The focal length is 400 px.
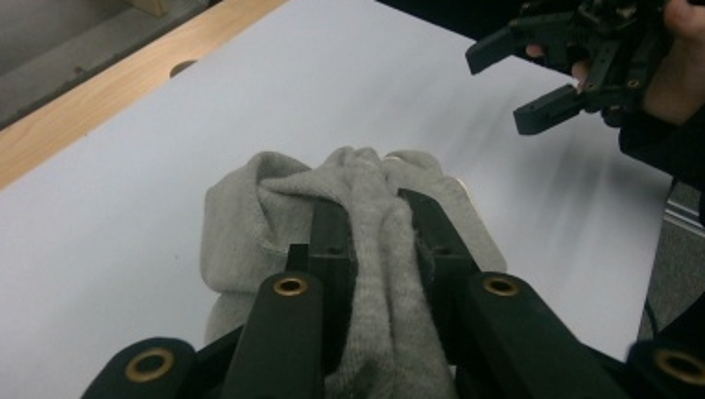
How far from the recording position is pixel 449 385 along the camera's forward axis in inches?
2.86

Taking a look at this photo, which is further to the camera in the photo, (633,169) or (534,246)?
(633,169)

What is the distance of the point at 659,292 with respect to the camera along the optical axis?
1.087 m

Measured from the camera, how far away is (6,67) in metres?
1.364

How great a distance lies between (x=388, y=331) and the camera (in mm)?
77

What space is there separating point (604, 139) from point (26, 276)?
551 millimetres

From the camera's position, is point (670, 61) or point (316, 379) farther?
point (670, 61)

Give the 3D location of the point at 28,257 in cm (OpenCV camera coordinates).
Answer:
(-25.9, 4.7, 31.0)

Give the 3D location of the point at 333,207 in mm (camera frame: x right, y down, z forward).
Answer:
(-5, 2, 108)

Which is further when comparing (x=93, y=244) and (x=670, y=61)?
(x=93, y=244)

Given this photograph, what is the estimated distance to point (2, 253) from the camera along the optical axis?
30.9 centimetres

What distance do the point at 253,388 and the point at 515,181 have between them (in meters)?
0.382

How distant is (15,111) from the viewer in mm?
1252

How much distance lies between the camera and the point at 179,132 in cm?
39.6

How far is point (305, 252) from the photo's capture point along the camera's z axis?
0.092 m

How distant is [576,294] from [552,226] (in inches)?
2.52

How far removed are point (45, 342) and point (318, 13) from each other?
1.534 feet

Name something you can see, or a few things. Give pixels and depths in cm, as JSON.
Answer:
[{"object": "cloth", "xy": [355, 183], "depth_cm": 11.8}]
